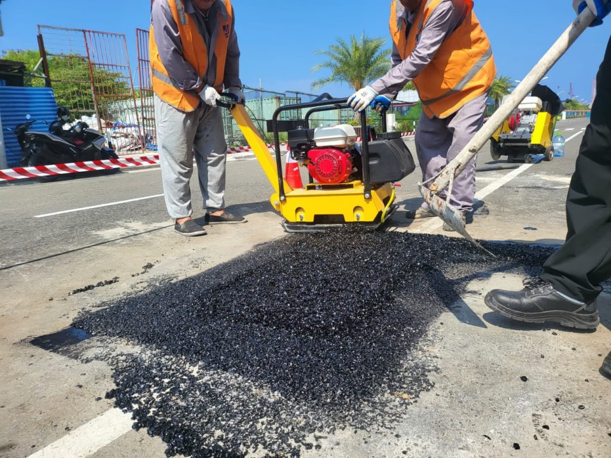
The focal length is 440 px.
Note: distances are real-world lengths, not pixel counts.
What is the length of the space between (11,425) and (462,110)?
355cm

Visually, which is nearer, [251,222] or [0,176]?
[251,222]

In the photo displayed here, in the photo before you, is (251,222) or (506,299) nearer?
(506,299)

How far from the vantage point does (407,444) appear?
53.9 inches

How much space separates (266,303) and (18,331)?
50.4 inches

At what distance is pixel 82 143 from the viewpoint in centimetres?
1075

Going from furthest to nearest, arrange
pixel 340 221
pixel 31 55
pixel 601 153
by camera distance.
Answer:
pixel 31 55 → pixel 340 221 → pixel 601 153

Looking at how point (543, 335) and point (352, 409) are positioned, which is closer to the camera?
point (352, 409)

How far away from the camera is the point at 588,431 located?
1.39 metres

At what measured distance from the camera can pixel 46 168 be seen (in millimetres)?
9156

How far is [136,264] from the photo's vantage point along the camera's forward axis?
3.26 m

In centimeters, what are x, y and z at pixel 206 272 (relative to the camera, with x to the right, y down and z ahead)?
(-67, 30, 298)

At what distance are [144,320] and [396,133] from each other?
2.47 meters

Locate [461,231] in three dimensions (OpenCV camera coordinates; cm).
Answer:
(75, 1, 210)

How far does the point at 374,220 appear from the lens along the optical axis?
3.62 meters

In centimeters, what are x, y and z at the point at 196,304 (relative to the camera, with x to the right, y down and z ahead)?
(-60, 42, 242)

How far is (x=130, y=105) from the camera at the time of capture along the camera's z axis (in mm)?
17859

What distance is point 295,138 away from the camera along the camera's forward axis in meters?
3.67

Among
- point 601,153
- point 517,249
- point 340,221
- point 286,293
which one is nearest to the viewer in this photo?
point 601,153

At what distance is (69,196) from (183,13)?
4.20 meters

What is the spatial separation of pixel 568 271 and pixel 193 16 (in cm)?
333

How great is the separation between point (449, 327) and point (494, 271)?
87cm

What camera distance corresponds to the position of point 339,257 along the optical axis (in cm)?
305
